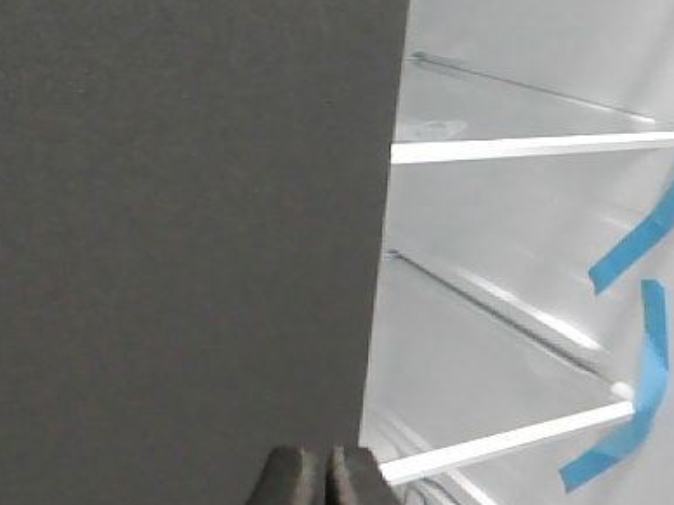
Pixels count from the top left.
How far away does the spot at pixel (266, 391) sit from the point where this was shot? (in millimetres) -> Roughly 363 mm from the viewpoint.
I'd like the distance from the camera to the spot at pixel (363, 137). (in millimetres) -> Estimated at 335 mm.
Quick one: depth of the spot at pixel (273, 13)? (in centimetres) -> Somewhere near 29.3 cm.
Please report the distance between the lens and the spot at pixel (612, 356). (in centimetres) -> 70.7 cm from the camera.
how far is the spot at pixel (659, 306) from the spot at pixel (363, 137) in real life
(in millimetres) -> Around 412 mm.
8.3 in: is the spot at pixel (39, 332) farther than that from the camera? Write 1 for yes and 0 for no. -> 1
